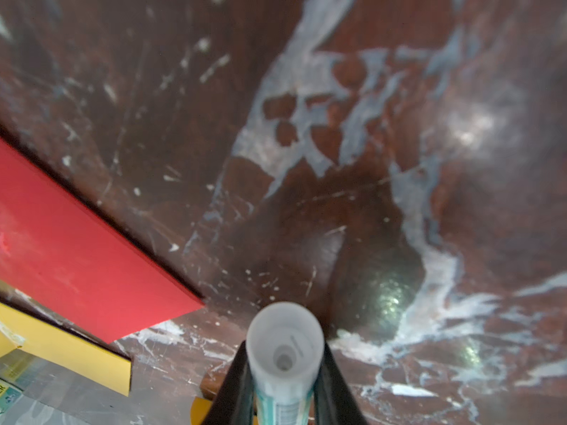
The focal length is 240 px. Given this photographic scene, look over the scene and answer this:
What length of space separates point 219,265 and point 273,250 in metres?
0.022

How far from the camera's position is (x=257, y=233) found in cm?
6.8

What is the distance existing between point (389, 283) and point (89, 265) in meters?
0.111

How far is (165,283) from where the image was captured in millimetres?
91

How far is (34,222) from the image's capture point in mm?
86

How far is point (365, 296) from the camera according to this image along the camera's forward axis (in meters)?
0.072

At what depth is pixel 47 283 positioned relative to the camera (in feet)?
0.377

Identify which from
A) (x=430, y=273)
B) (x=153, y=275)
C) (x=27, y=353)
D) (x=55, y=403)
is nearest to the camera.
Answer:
(x=430, y=273)

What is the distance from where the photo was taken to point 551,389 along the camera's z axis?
0.076 metres

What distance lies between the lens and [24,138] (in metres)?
0.068

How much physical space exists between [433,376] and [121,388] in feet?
0.878

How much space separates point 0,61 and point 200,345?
0.121 meters

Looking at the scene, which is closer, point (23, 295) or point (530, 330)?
point (530, 330)

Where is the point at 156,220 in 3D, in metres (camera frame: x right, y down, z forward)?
(-0.040, 0.002, 0.075)

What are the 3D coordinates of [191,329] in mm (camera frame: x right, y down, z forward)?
(-45, 53, 115)

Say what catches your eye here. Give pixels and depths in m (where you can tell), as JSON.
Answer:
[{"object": "bench", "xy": [428, 111], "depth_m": 0.042}, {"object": "glue stick", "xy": [285, 352]}]

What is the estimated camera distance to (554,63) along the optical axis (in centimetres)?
3.5

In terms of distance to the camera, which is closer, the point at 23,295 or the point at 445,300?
the point at 445,300
